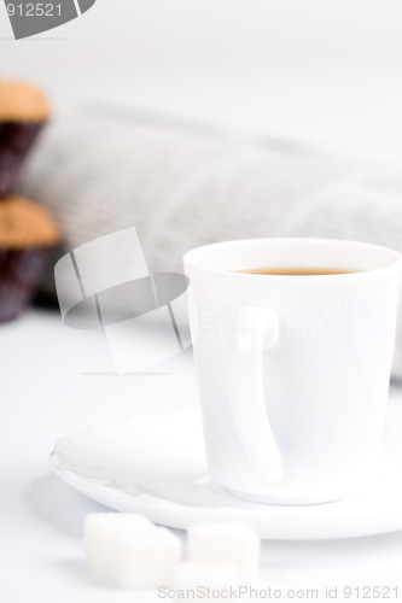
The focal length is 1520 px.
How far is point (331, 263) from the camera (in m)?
0.495
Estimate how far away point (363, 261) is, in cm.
48.5
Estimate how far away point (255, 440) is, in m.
0.449
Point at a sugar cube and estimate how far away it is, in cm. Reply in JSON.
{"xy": [106, 532], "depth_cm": 42.2}
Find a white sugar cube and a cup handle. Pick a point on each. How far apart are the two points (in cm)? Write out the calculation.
White sugar cube: at (130, 550), depth ≈ 41.6 cm
Cup handle: at (252, 390), depth ≈ 44.8 cm
Offset in the image plane ≈ 5.4 cm
Depth offset = 44.8 - 41.6 = 3.2 cm
Total distance = √(offset in the image plane² + depth offset²) = √(5.4² + 3.2²) = 6.3 cm
